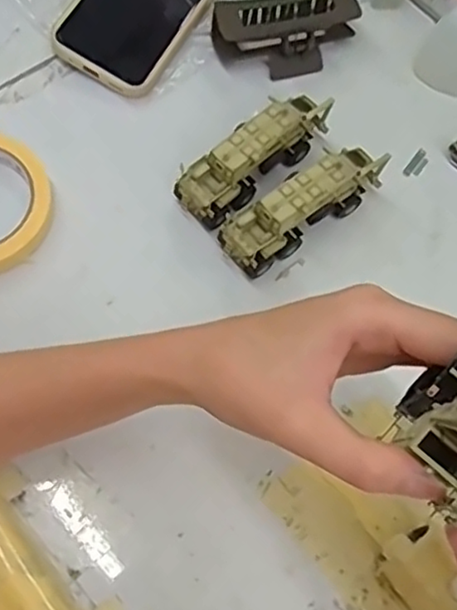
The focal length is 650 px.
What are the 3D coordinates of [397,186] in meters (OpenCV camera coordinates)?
(0.115, -0.081, 0.461)

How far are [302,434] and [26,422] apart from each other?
0.137m

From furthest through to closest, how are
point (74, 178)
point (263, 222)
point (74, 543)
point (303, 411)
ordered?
point (74, 178) > point (263, 222) > point (74, 543) > point (303, 411)

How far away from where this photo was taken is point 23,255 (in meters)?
0.400

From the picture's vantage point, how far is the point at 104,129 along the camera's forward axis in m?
0.460

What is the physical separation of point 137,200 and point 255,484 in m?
0.205

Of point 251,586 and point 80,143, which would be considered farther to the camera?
point 80,143

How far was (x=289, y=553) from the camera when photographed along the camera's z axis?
35.7cm

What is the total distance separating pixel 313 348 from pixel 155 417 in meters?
0.164

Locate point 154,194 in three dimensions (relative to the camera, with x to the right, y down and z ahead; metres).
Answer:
(-0.051, -0.075, 0.447)

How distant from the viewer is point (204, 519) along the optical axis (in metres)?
0.360

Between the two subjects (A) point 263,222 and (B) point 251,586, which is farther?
(A) point 263,222

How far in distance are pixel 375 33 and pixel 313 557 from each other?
37.5 centimetres

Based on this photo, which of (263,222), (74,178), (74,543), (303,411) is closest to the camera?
(303,411)

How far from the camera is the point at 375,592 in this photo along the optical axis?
355mm

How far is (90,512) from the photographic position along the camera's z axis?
352mm

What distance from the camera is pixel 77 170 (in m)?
0.451

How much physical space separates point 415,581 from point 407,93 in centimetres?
33.8

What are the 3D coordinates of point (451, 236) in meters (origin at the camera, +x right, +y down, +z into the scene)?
(0.147, -0.045, 0.450)

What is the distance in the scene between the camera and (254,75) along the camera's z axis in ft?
1.582

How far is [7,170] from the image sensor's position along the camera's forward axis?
0.443 m

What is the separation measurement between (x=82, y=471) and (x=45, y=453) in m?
0.023

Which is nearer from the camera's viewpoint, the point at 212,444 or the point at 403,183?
the point at 212,444
